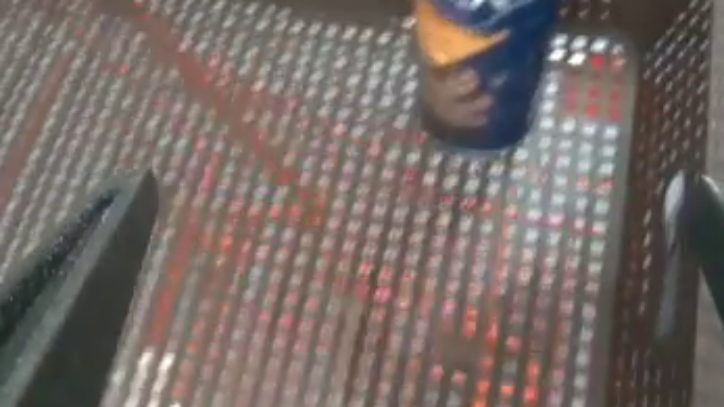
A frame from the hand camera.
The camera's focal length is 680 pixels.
From this vantage point, how far off is the spot at (483, 72) (millimeters)?
Roughly 294 mm
How far is the spot at (543, 113) from where the picture was taken (millimeters)?
Roughly 375 mm
Quick one: the spot at (422, 138) or the spot at (483, 59), which is farther out from the camera?
The spot at (422, 138)
I'd like to know the distance between the spot at (543, 113) and the spot at (466, 124). Use millimeters.
Roughly 68 mm
Give the depth of the spot at (466, 124) relative to the camera. Use millimeters.
Roughly 330 mm
Judging from the image, how far is the spot at (422, 138) from the spot at (528, 55) (millimeters)?
Roughly 100 mm
distance camera the spot at (147, 301)
Use millimeters.
Roughly 361 mm
Could you estimate how far the spot at (528, 55) is from the camera (millimeters)?
Roughly 290 mm
